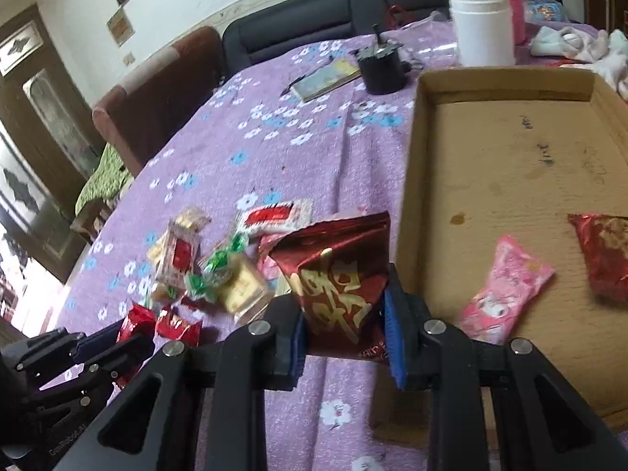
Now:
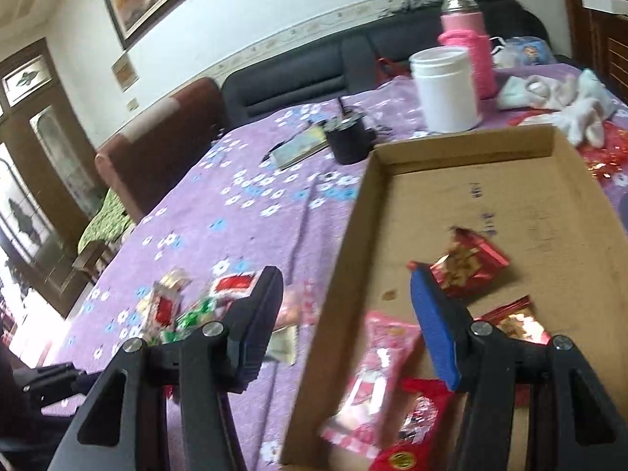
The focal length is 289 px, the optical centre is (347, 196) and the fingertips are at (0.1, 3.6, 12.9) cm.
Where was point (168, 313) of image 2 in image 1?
[187, 256]
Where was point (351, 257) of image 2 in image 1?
[415, 177]
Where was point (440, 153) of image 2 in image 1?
[492, 84]
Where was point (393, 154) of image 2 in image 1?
[444, 81]
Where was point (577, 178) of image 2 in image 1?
[620, 123]
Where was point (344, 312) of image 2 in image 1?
[414, 237]
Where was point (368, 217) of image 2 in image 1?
[422, 142]
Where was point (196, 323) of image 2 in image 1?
[227, 263]
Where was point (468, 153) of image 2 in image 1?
[518, 87]
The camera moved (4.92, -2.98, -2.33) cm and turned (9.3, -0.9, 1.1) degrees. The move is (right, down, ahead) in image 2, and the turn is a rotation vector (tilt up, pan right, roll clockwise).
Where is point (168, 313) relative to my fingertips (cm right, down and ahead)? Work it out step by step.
Match in image 1: (187, 256)
Lens distortion: too large to triangulate
Depth by eye ≈ 25.1 cm
Right of the camera ≈ -19.4 cm
Down from the camera ≈ 12.7 cm
From the fingertips = (right, down, depth) − fingertips = (-19.4, 12.7, 25.1) − (0.1, 3.6, 12.9) = (-19.5, 9.1, 12.2) cm
Between the fingers? no
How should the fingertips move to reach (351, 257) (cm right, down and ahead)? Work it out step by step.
Match in image 1: (415, 177)
Lens distortion: small
Corrected for the turn = (415, 177) rotated by (-9.3, 0.9, -1.1) degrees = (420, 223)
Parallax in x = 420 − 351 = 69 px
Pixels from centre = 420 − 347 = 73 px
Depth = (focal length × move right − pixels from centre × move ahead) ÷ parallax = (289 × 4.92 − 73 × (-2.33)) ÷ 69 = (1421.88 − (-170.09)) ÷ 69 = 1591.97 ÷ 69 = 23.1 cm
Right of the camera = (x − centre x) × depth ÷ focal length = (351 − 347) × 23.1 ÷ 289 = 0.3 cm
Down from the camera = (y − centre y) × depth ÷ focal length = (257 − 196) × 23.1 ÷ 289 = 4.9 cm
From the fingertips = (right, down, depth) − fingertips = (0.3, 4.9, 23.1) − (0.1, 3.6, 12.9) = (0.2, 1.3, 10.2) cm
Between the fingers? no
